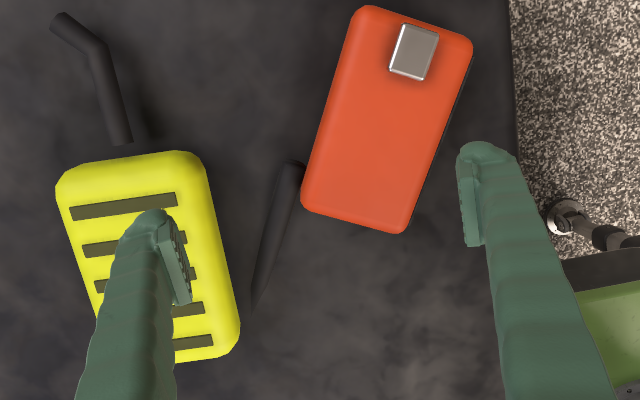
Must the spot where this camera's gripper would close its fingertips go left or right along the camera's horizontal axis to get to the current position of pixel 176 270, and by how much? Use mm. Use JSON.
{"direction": "left", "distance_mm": 62}

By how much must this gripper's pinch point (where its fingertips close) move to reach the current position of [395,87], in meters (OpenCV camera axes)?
(0.048, -0.077, 0.051)

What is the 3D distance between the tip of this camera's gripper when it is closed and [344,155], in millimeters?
75

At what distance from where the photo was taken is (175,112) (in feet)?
1.05

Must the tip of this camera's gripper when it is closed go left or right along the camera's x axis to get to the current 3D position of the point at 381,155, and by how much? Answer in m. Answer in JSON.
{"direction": "right", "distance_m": 0.041}

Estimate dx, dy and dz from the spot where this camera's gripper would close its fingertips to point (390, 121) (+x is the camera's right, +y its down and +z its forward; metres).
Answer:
(0.046, -0.057, 0.058)

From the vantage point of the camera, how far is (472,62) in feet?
0.94

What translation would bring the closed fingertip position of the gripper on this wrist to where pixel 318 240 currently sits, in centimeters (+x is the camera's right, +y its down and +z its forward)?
(-0.1, 2.6, 12.0)

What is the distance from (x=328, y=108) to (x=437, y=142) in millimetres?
76

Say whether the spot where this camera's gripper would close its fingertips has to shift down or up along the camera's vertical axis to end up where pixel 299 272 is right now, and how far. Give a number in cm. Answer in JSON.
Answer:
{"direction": "down", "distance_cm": 5.2}

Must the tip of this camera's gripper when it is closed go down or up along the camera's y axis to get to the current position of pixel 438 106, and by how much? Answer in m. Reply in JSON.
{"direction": "up", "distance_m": 0.066}

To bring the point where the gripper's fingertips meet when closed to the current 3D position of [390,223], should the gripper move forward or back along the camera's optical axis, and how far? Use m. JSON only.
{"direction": "forward", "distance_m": 0.080}

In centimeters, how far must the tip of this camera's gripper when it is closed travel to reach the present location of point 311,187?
7.3

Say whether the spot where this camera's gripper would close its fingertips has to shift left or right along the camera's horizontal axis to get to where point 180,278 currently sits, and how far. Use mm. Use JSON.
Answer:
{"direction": "left", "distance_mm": 61}

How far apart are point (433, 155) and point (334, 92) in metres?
0.08

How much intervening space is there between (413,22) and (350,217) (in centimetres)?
13.1

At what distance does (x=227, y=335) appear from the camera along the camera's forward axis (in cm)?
33.3

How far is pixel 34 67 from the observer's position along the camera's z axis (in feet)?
1.01

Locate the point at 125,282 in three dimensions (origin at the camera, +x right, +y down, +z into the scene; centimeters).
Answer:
(-7.0, 3.0, 16.3)

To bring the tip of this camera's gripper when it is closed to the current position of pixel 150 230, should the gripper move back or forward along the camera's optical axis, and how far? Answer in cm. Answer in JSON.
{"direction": "back", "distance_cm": 2.3}
